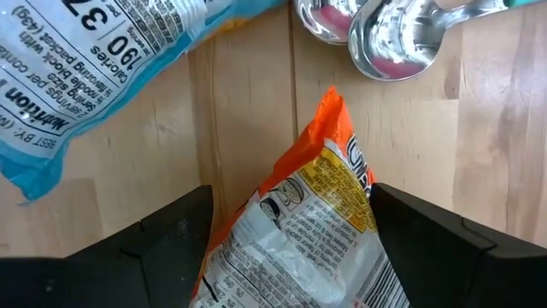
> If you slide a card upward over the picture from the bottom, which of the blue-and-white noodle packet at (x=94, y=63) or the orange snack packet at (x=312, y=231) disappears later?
the blue-and-white noodle packet
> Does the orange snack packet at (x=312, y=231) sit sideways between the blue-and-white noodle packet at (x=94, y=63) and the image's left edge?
no
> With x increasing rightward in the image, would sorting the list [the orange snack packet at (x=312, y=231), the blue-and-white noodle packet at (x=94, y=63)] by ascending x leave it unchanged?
no
